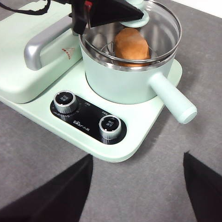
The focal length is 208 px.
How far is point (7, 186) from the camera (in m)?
0.317
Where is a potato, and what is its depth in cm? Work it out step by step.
Pixel: (131, 44)
Opposite edges: (114, 44), (147, 42)
Size in the image = √((147 - 114)² + (44 - 42)²) = 33 px
Physical size ≈ 5.2 cm
Distance = focal length × physical size / size in the image = 208 × 5.2 / 33 = 32.8 cm
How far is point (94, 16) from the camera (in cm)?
28.0
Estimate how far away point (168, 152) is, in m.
0.375
